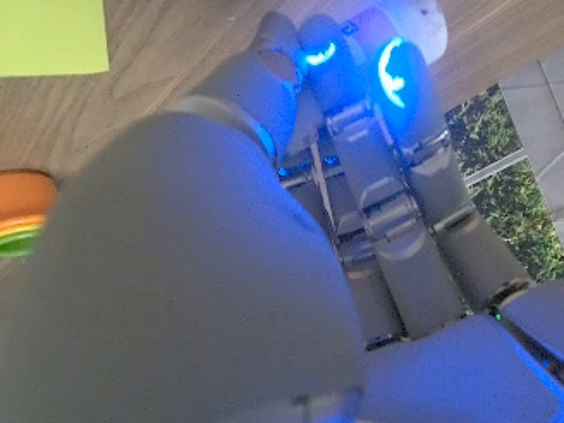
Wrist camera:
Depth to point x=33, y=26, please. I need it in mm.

200

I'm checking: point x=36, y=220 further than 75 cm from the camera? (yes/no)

No

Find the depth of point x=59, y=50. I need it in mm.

216

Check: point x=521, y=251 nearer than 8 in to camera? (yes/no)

No

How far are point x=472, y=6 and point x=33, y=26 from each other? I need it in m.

0.258

